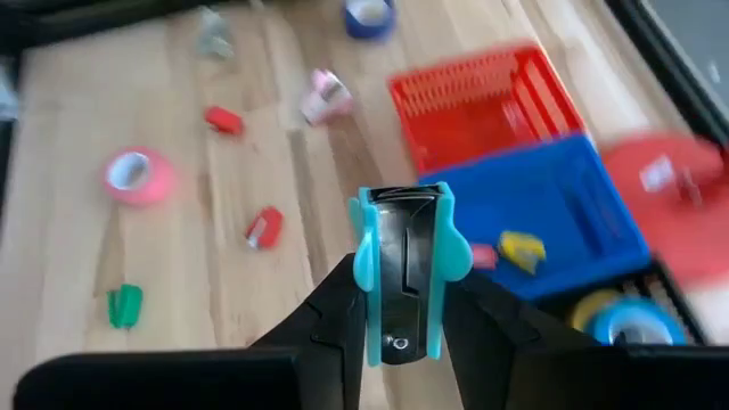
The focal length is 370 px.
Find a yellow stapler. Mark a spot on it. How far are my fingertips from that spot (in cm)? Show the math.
Where the fingertips would meet: at (408, 267), depth: about 10.9 cm
Yellow stapler: at (519, 245), depth: about 32.1 cm
Ahead = object depth - fingertip depth = 32.1 - 10.9 = 21.2 cm
Right of the fingertips: about 11.8 cm
Down from the fingertips: about 1.7 cm
Straight-line distance = sqrt(ahead^2 + right^2 + down^2) = sqrt(21.2^2 + 11.8^2 + 1.7^2) = 24.3 cm
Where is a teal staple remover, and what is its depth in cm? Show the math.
Pixel: (414, 255)
Edge pixels: (407, 187), (420, 358)
Size in pixels = sqrt((420 - 407)^2 + (358 - 187)^2) = 171 px
True size: about 4.8 cm
Depth = focal length * true size / size in pixels = 370 * 4.8 / 171 = 10.4 cm
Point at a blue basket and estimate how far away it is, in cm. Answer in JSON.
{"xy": [538, 191], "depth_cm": 35.3}
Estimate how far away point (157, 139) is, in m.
0.41
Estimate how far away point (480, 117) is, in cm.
39.1
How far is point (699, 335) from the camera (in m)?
0.26
